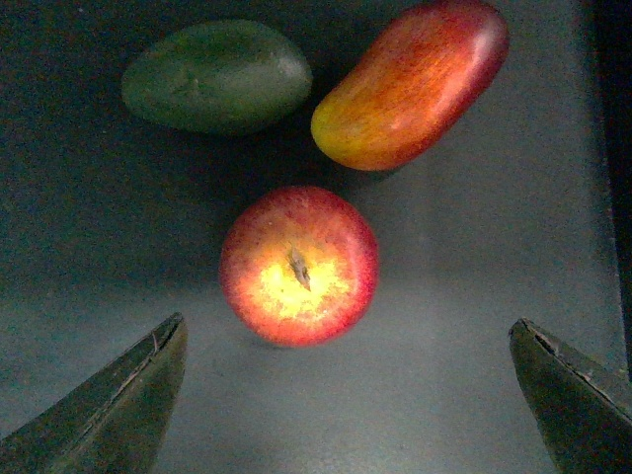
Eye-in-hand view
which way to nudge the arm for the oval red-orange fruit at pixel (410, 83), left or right The oval red-orange fruit at pixel (410, 83)? right.
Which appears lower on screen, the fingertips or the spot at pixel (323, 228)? The fingertips are lower in the camera image.
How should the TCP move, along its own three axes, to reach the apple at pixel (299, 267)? In gripper coordinates, the offset from the fingertips to the apple at pixel (299, 267) is 15 millimetres to the left, 21 millimetres down and 61 millimetres forward.
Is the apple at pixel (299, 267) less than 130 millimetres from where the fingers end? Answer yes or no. Yes.
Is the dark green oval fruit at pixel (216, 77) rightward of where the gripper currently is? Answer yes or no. No.
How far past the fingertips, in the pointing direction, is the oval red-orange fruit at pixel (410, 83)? 133 millimetres from the fingertips.
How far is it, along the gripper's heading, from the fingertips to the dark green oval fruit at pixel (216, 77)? 129 millimetres or so.
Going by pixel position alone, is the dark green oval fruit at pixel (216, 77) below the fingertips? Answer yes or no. No.
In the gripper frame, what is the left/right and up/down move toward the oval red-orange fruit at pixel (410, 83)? To center the oval red-orange fruit at pixel (410, 83) on the tool axis, the gripper moves 38 millimetres to the right and 40 millimetres up.
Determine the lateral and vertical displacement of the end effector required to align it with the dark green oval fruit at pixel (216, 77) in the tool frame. Shift 57 millimetres to the left and 44 millimetres up.
